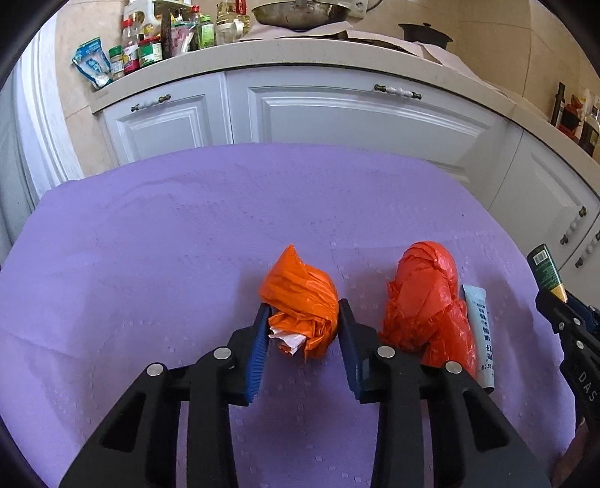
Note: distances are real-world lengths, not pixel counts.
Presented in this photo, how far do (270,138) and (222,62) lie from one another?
0.23m

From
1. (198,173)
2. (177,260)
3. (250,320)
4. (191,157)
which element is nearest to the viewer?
(250,320)

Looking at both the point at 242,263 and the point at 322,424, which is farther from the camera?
the point at 242,263

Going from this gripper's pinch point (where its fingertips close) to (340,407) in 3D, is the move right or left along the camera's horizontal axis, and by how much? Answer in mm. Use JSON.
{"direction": "right", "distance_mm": 19}

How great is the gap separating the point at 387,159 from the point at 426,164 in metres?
0.07

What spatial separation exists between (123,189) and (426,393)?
348 mm

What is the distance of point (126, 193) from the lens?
21.9cm

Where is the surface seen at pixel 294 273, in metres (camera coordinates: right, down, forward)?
(-0.004, 0.011, 0.116)

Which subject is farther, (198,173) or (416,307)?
(198,173)

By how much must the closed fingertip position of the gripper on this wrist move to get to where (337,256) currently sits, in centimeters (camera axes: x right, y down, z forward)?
(2.5, -3.2, 3.3)

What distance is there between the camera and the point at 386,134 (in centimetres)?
50.2

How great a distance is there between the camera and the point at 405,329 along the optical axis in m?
0.10

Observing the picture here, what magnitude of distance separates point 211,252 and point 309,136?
0.46 metres

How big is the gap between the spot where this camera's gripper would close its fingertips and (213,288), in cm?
6.2

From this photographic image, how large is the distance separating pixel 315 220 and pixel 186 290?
4.48 inches

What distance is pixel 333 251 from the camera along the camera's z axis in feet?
0.55

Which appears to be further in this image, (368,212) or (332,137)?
(332,137)

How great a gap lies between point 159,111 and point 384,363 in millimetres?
642

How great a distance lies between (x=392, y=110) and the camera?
1.478 feet

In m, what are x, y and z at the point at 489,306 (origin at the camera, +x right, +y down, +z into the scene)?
(0.145, 0.042, 0.131)

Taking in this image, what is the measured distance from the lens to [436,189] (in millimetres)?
234

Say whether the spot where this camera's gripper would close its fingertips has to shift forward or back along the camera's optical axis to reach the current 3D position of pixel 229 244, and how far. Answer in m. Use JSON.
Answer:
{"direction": "forward", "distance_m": 0.039}

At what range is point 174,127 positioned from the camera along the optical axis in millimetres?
447

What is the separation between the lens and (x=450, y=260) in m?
0.11

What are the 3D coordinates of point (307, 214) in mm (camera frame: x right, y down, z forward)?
(4, -32, 193)

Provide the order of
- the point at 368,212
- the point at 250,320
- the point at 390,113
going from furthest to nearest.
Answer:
the point at 390,113 → the point at 368,212 → the point at 250,320

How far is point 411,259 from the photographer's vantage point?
117mm
